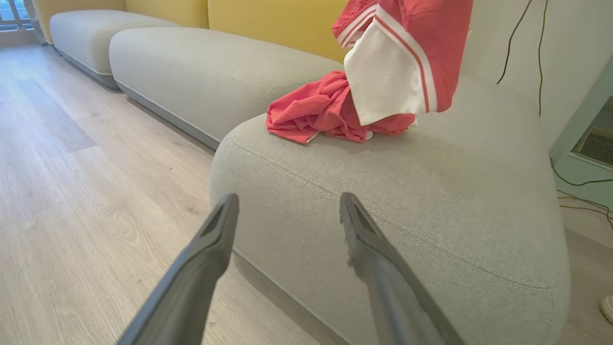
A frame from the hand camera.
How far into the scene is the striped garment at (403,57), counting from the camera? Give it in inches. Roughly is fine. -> 12in
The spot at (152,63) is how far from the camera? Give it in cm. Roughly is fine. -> 99cm
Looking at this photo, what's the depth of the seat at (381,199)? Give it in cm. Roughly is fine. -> 34cm
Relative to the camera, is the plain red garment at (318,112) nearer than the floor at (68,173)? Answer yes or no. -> yes
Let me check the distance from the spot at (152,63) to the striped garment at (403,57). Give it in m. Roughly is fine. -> 1.05m
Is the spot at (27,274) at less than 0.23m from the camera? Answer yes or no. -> no
